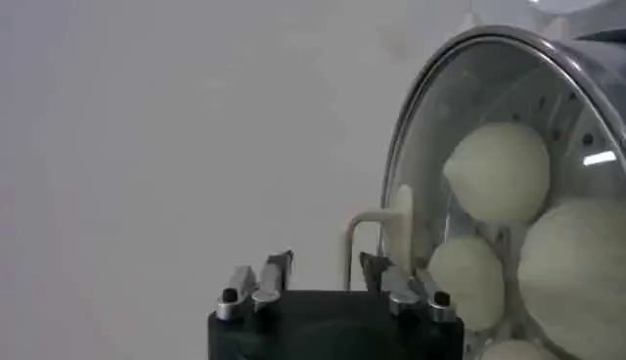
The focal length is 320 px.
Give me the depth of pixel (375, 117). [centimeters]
Somewhere near 51.6 cm.
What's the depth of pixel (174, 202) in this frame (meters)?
Around 0.478 m.
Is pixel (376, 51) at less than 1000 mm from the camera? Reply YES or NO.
YES
